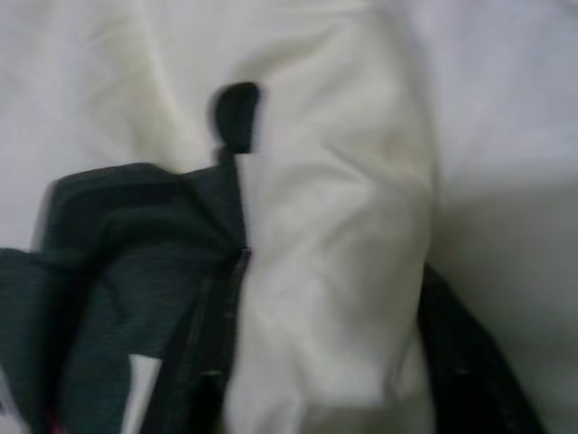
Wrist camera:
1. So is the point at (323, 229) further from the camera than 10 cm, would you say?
No.
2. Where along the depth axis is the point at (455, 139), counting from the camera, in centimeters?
8.7 cm.
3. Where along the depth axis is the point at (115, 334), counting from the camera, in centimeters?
9.6 cm.
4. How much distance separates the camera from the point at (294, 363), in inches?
2.4 in.
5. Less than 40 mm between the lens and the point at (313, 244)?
No.
